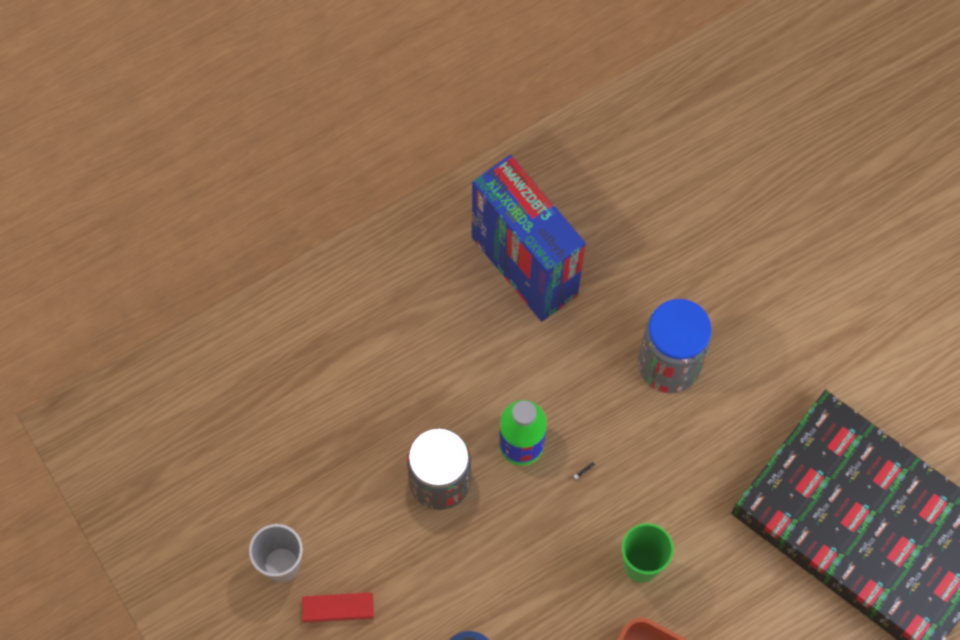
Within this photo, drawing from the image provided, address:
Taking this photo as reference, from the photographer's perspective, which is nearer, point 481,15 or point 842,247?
point 842,247

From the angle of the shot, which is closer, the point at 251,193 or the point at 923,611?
the point at 923,611

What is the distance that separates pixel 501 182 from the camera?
8.452 ft

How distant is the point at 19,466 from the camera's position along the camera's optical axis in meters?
3.553

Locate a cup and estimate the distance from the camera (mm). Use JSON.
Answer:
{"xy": [646, 552], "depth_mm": 2606}

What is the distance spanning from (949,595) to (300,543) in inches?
32.78

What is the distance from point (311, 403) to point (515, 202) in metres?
0.397

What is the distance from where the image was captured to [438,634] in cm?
257.2

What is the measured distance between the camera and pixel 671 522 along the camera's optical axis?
2.624 m

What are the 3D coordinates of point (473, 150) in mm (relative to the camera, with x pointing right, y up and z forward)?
(-12, 322, 3770)

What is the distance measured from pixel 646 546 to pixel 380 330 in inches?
18.44

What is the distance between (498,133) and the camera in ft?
12.408

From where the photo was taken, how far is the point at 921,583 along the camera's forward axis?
2542 millimetres

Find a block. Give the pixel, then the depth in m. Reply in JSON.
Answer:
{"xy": [337, 607], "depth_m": 2.566}

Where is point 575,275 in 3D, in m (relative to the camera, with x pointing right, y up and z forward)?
(0.127, 0.059, 2.640)

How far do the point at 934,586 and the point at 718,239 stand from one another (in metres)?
0.564

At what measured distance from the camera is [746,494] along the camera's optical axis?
8.467ft

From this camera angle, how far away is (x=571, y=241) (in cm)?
254.9

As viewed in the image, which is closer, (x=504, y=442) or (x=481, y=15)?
(x=504, y=442)
